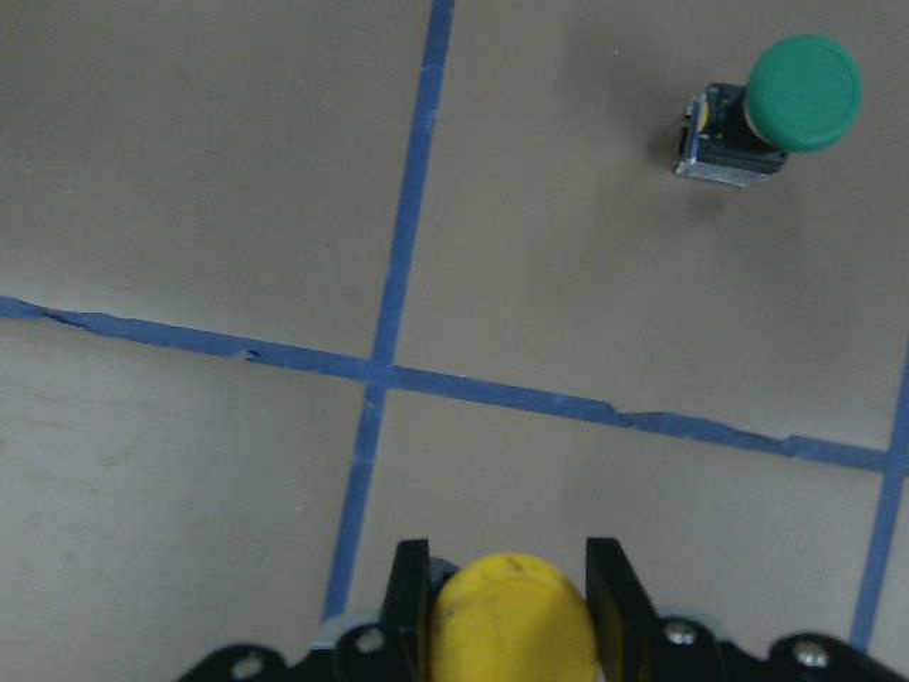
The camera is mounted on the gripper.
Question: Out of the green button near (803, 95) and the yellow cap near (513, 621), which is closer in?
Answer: The yellow cap.

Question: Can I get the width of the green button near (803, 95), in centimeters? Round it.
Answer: Approx. 4 centimeters.

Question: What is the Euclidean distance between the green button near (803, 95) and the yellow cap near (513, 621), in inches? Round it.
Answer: Approx. 7 inches.

